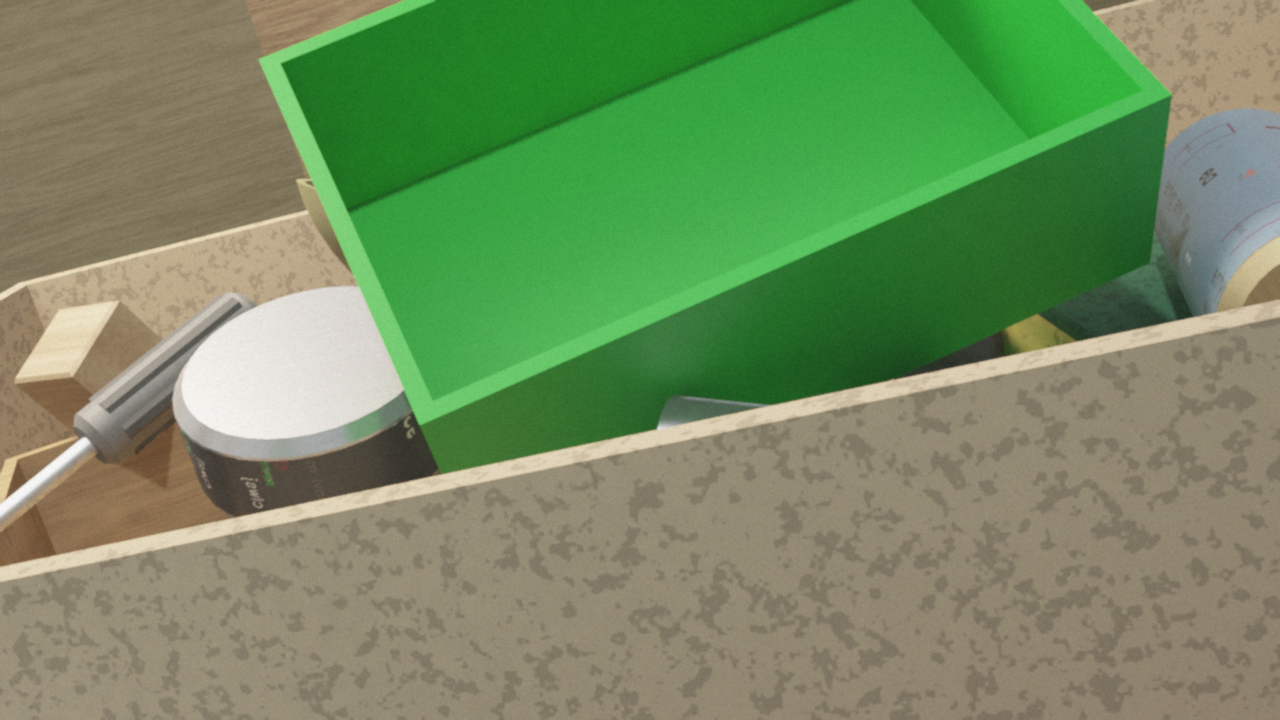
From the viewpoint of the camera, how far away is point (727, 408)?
41.0 centimetres

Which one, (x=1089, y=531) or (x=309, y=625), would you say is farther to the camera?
(x=309, y=625)

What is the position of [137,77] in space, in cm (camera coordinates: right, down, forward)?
(-102.2, -57.5, 348.9)

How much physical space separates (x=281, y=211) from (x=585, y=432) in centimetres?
329.1

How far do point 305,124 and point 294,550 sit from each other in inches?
5.53

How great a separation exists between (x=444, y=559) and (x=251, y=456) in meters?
0.149

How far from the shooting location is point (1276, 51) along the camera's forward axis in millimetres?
672

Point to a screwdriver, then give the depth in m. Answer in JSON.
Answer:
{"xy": [129, 405], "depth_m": 0.596}

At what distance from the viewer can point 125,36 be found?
11.371 feet

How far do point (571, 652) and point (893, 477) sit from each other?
0.258ft

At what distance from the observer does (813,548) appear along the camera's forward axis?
0.345m

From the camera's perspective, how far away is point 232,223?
359.4 centimetres

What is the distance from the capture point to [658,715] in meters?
0.363

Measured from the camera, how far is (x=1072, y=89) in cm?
45.7

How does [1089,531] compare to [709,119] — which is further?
[709,119]

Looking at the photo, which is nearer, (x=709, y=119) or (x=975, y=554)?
(x=975, y=554)

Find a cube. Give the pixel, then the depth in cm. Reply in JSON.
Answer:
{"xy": [83, 356], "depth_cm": 65.1}

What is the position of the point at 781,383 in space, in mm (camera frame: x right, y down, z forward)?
(36, 6, 438)

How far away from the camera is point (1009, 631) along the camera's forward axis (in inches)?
13.55
